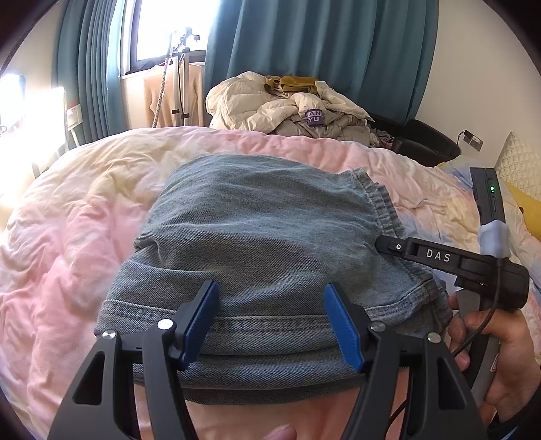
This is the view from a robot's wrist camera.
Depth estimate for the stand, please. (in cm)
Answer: 82.6cm
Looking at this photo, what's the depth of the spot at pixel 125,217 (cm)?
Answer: 23.3cm
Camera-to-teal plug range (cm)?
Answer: No teal plug visible
